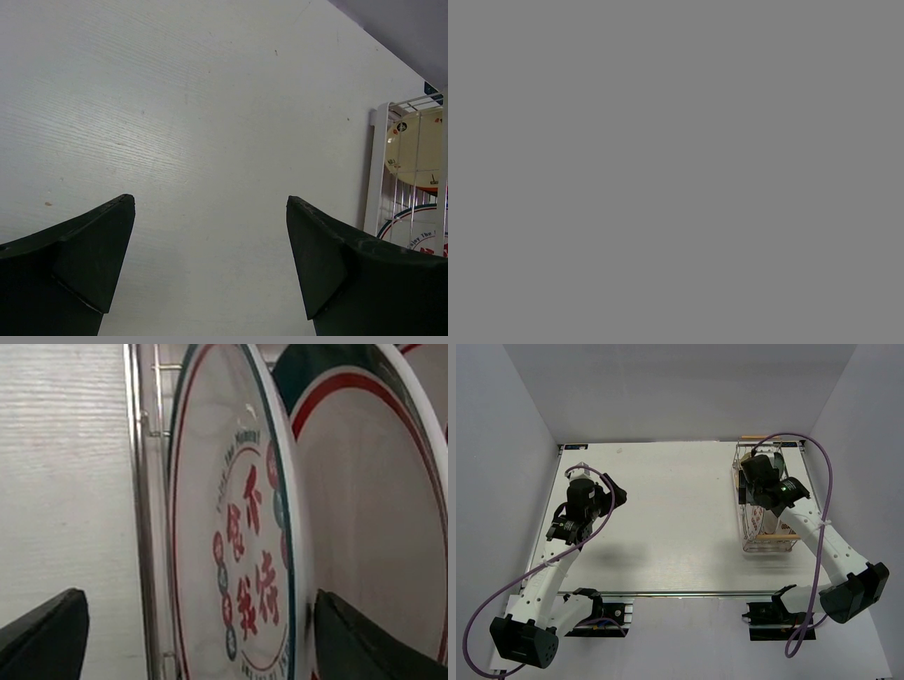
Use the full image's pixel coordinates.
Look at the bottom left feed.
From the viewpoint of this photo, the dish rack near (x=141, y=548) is 0.355m away.
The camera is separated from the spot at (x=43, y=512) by 0.351m.
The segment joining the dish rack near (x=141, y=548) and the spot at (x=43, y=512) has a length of 0.065m.
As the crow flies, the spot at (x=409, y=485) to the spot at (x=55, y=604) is 0.126m.
